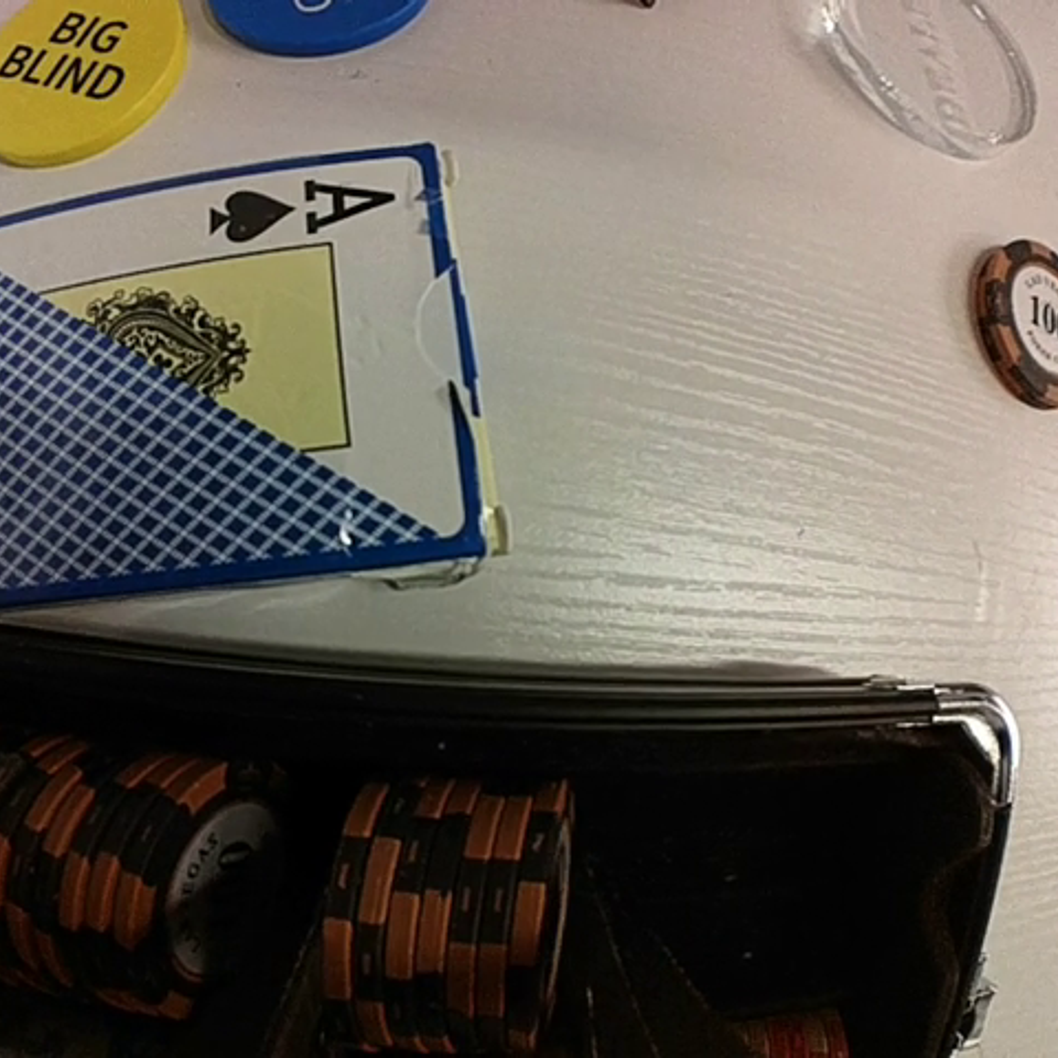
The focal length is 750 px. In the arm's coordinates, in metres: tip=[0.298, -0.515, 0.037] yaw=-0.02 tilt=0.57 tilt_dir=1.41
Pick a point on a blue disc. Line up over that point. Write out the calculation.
Blue disc: pixel (285, 27)
Spot straight below the gripper: (459, 903)
Gap right in the picture ≈ -0.033 m
Gap up in the picture ≈ 0.153 m
Picture right, in the arm's axes = (cos(yaw), sin(yaw)) = (cos(-0.02), sin(-0.02)) = (1.000, -0.020)
Picture up, in the arm's axes = (-sin(yaw), cos(yaw)) = (0.020, 1.000)
Move = gap right * picture right + gap up * picture up = -0.033 * (1.000, -0.020) + 0.153 * (0.020, 1.000) = (-0.030, 0.154) m
Target = tip + move = (0.298, -0.515) + (-0.030, 0.154) = (0.268, -0.361) m
Length of the move = sqrt((-0.030)^2 + 0.154^2) = 0.157 m
Lined up already (within 0.02 m)? 0.157 >= 0.02, so no
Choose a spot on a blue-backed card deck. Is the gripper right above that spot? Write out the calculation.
Blue-backed card deck: pixel (201, 380)
Spot straight below the gripper: (459, 903)
Gap right in the picture ≈ -0.036 m
Gap up in the picture ≈ 0.073 m
Picture right, in the arm's axes = (cos(yaw), sin(yaw)) = (cos(-0.02), sin(-0.02)) = (1.000, -0.020)
Picture up, in the arm's axes = (-sin(yaw), cos(yaw)) = (0.020, 1.000)
Move = gap right * picture right + gap up * picture up = -0.036 * (1.000, -0.020) + 0.073 * (0.020, 1.000) = (-0.035, 0.074) m
Target = tip + move = (0.298, -0.515) + (-0.035, 0.074) = (0.263, -0.441) m
Length of the move = sqrt((-0.035)^2 + 0.074^2) = 0.082 m
Lined up (within 0.02 m)? 0.082 >= 0.02, so no
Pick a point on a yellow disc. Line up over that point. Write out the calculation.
Yellow disc: pixel (73, 76)
Spot straight below the gripper: (459, 903)
Gap right in the picture ≈ -0.078 m
Gap up in the picture ≈ 0.145 m
Picture right, in the arm's axes = (cos(yaw), sin(yaw)) = (cos(-0.02), sin(-0.02)) = (1.000, -0.020)
Picture up, in the arm's axes = (-sin(yaw), cos(yaw)) = (0.020, 1.000)
Move = gap right * picture right + gap up * picture up = -0.078 * (1.000, -0.020) + 0.145 * (0.020, 1.000) = (-0.075, 0.147) m
Target = tip + move = (0.298, -0.515) + (-0.075, 0.147) = (0.223, -0.368) m
Length of the move = sqrt((-0.075)^2 + 0.147^2) = 0.165 m
Lined up already (within 0.02 m)? 0.165 >= 0.02, so no
